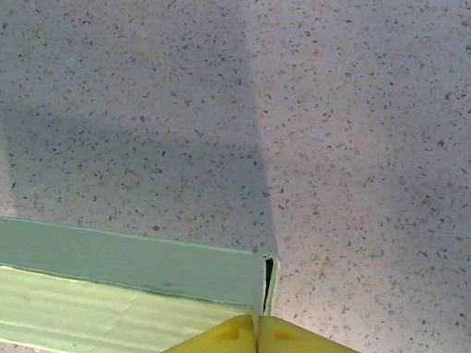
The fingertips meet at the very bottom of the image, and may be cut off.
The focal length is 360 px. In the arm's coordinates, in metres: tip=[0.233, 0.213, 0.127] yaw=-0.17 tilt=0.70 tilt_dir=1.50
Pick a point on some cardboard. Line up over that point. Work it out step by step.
Cardboard: pixel (114, 296)
Spot straight below the gripper: (275, 311)
Gap right in the picture ≈ -0.045 m
Gap up in the picture ≈ 0.009 m
Picture right, in the arm's axes = (cos(yaw), sin(yaw)) = (cos(-0.17), sin(-0.17)) = (0.986, -0.169)
Picture up, in the arm's axes = (-sin(yaw), cos(yaw)) = (0.169, 0.986)
Move = gap right × picture right + gap up × picture up = -0.045 × (0.986, -0.169) + 0.009 × (0.169, 0.986) = (-0.043, 0.016) m
New position = tip + move = (0.233, 0.213) + (-0.043, 0.016) = (0.190, 0.229) m
Length of the move = √((-0.043)² + 0.016²) = 0.046 m
Lined up already (within 0.02 m)? 0.046 ≥ 0.02, so no
